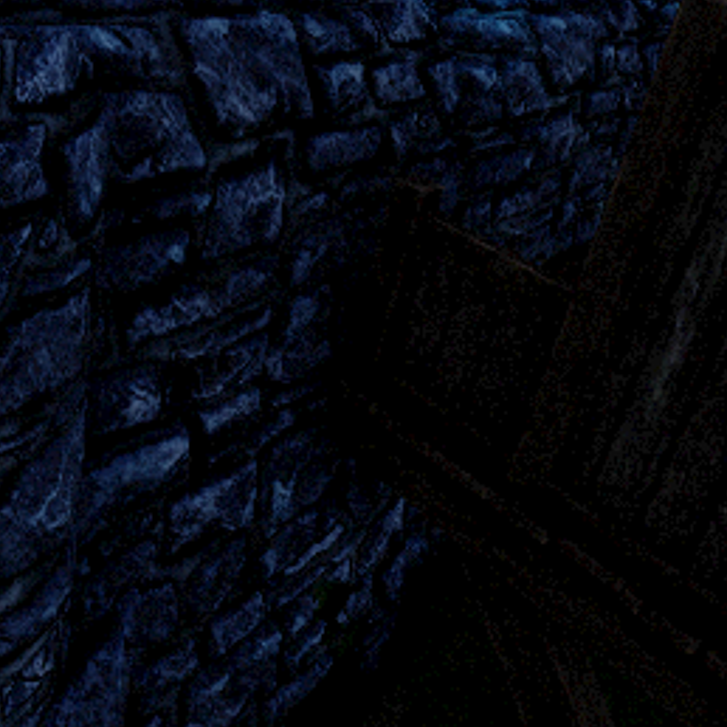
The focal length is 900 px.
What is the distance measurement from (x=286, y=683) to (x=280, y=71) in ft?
11.1

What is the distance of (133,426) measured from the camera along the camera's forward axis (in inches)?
142

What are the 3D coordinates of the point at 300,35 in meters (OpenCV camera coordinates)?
(-0.28, -1.47, 3.82)

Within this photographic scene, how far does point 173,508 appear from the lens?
160 inches

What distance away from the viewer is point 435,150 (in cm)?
469

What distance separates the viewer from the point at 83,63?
2.88 metres

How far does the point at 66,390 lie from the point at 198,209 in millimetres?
863

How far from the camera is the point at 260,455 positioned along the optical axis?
449 cm

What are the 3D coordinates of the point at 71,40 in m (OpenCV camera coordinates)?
(-1.02, -1.12, 2.90)

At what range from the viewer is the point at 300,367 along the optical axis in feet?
14.6

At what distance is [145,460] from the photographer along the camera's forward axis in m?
3.70

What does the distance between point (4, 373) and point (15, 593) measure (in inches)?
31.2

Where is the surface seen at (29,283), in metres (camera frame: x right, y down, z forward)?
(-1.03, -0.25, 2.67)

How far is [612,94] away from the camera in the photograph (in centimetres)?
627

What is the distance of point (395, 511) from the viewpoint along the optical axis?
5799 mm
